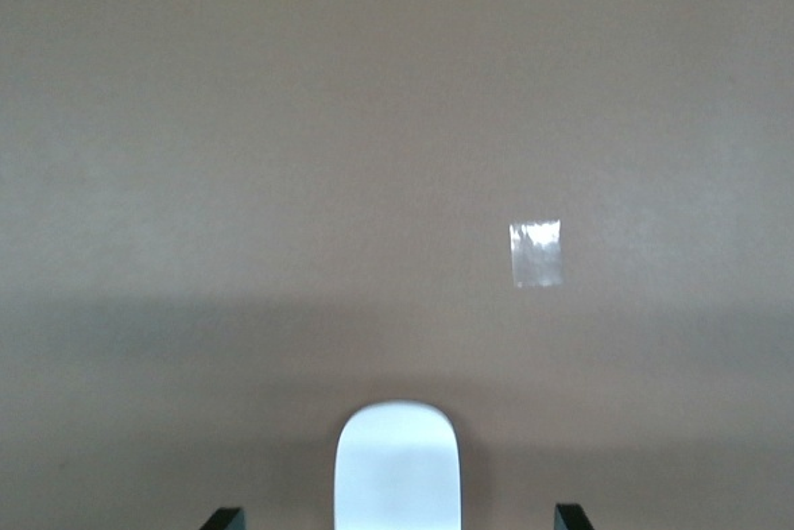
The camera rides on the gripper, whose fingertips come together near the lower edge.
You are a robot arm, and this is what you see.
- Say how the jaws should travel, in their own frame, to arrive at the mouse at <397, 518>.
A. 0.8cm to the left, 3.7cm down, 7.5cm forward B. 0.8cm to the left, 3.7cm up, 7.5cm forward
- A. 0.8cm to the left, 3.7cm down, 7.5cm forward
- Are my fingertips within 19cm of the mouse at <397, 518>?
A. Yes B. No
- A. Yes
